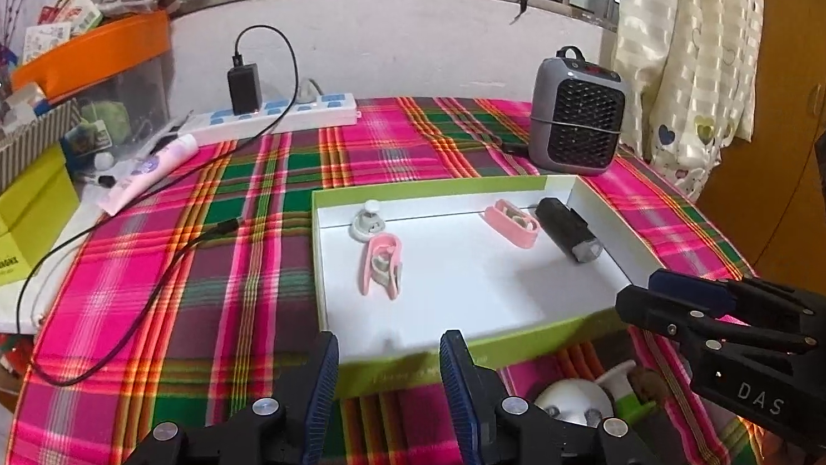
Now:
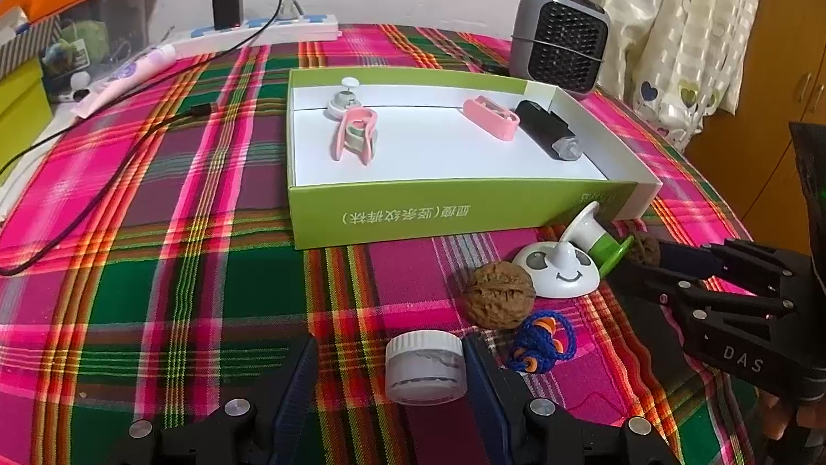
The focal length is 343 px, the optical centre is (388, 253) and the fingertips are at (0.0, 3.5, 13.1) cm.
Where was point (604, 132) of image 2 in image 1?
[622, 227]
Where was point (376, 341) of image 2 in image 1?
out of view
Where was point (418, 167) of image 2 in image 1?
[442, 297]
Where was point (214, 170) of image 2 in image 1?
[249, 302]
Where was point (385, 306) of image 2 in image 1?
[413, 449]
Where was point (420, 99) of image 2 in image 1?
[442, 209]
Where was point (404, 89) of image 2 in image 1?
[426, 201]
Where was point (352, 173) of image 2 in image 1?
[380, 312]
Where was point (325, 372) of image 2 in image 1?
out of view
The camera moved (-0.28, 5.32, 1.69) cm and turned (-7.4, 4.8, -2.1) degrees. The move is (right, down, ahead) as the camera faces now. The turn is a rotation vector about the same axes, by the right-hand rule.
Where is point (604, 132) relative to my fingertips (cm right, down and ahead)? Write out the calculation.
In image 1: (622, 227)
Lens distortion: too large to triangulate
Depth by eye ≈ 22.5 cm
Right of the camera ≈ 17.4 cm
Down from the camera ≈ -9.7 cm
From the fingertips = (right, down, depth) − fingertips = (17.4, -9.7, 22.5) − (0.0, 3.5, 13.1) = (17.4, -13.2, 9.4) cm
Would closing now pinch that exact spot? no
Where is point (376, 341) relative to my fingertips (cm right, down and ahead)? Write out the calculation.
In image 1: out of view, so can't triangulate
Depth by eye ≈ 13.1 cm
Right of the camera = (x − centre x) × depth ÷ focal length = (376 − 388) × 13.1 ÷ 343 = -0.5 cm
Down from the camera = (y − centre y) × depth ÷ focal length = (341 − 253) × 13.1 ÷ 343 = 3.4 cm
From the fingertips = (right, down, depth) − fingertips = (-0.5, 3.4, 13.1) − (0.0, 3.5, 13.1) = (-0.5, -0.1, 0.0) cm
Would closing now pinch that exact spot? yes
